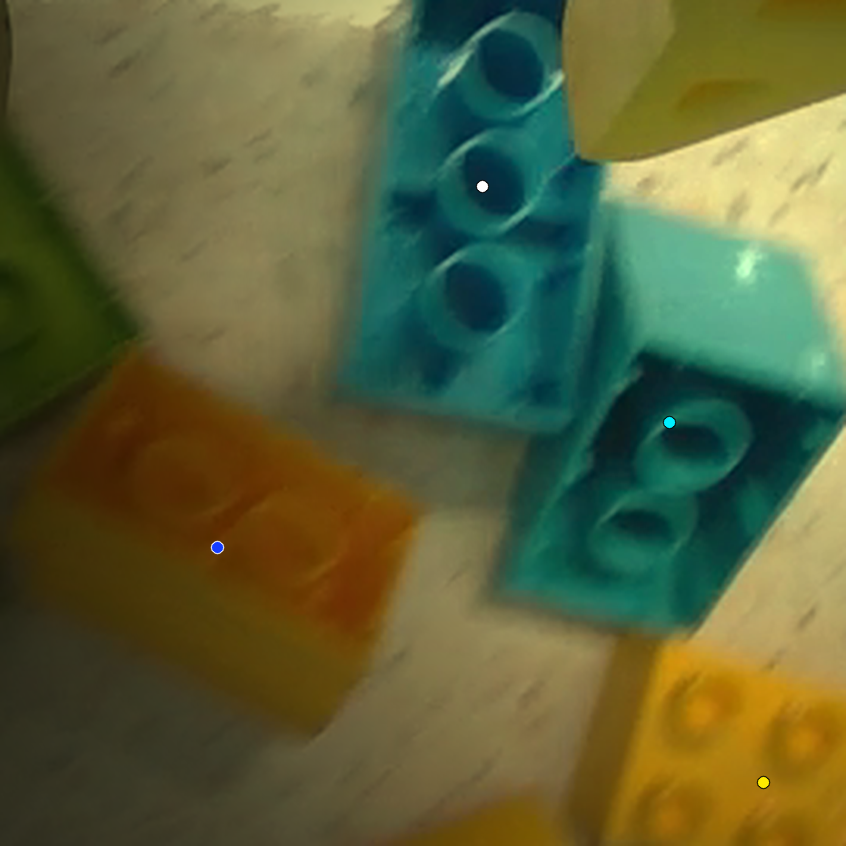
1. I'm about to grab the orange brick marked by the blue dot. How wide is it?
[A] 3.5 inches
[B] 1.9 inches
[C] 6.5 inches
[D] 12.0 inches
[B]
